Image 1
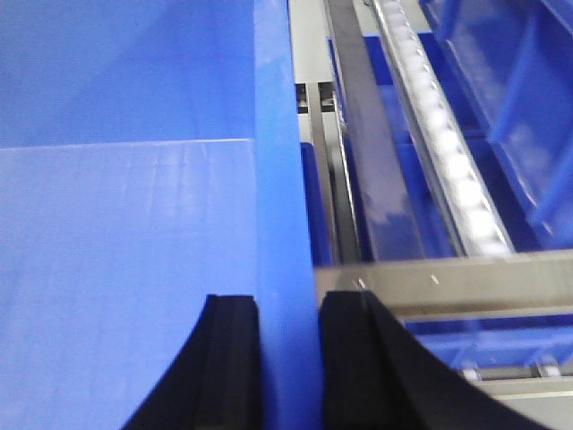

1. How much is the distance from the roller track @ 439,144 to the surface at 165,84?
11 inches
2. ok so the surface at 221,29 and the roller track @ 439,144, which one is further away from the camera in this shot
the roller track @ 439,144
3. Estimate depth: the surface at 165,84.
11 inches
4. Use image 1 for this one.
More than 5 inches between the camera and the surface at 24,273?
yes
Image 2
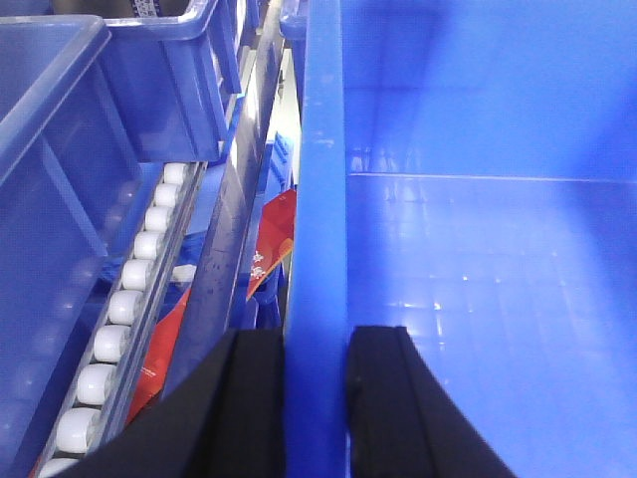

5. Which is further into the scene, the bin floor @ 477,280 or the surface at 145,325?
the surface at 145,325
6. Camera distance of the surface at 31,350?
13 inches
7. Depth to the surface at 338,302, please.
4 inches
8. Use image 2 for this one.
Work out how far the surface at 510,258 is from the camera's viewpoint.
13 inches
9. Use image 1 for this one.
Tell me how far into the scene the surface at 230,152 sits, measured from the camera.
13 inches
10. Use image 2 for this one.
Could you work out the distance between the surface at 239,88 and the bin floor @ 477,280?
16 inches
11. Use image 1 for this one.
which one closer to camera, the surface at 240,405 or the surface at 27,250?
the surface at 240,405
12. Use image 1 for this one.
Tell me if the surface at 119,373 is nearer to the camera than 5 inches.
no
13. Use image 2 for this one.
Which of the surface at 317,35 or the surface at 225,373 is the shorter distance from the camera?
the surface at 225,373
